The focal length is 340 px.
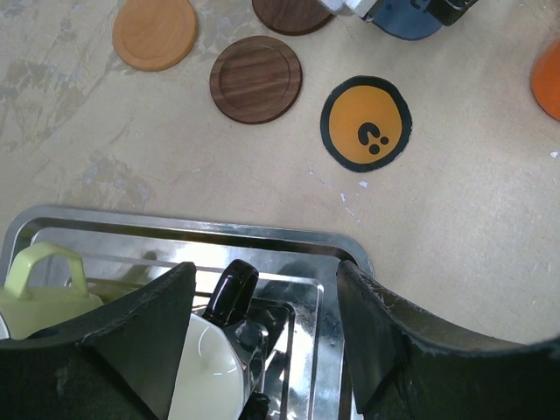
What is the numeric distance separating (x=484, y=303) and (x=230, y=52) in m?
0.324

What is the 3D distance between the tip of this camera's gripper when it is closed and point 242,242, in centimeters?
16.2

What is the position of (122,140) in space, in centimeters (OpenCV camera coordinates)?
(-16.2, -7.3, 33.9)

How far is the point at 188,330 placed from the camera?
19.4 centimetres

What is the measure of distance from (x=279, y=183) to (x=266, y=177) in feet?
0.045

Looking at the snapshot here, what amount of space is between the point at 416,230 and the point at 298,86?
0.557ft

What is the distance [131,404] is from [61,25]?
1.411 feet

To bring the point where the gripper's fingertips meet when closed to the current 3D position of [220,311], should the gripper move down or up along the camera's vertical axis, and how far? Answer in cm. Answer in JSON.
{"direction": "down", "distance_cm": 3.4}

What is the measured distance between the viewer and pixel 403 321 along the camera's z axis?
82 millimetres

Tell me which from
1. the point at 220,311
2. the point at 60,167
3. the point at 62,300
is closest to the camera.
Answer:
the point at 220,311

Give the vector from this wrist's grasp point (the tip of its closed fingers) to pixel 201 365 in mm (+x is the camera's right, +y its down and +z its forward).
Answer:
(-39, 62, 45)

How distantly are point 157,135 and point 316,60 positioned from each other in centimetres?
17.1

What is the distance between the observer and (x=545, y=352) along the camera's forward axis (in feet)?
0.125

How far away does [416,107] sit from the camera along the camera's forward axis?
31.0 cm

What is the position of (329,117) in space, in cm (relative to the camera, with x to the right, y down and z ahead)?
(4.2, -8.9, 31.7)

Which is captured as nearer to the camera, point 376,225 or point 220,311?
point 220,311

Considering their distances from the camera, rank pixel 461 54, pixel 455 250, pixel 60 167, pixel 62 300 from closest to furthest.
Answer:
pixel 62 300, pixel 455 250, pixel 461 54, pixel 60 167

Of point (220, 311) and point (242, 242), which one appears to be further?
point (242, 242)

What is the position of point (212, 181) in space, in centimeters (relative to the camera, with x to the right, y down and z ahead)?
(-6.8, -3.0, 32.2)

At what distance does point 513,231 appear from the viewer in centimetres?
28.6

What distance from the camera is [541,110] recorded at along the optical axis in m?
0.297

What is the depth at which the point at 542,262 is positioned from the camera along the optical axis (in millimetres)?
280

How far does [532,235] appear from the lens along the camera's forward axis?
0.284m

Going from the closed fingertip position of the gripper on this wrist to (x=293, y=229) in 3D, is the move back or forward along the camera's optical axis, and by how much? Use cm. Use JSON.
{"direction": "forward", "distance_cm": 14.9}

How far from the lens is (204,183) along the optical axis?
1.059ft

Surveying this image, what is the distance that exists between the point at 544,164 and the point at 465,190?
71 mm

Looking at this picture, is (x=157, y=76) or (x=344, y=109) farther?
(x=157, y=76)
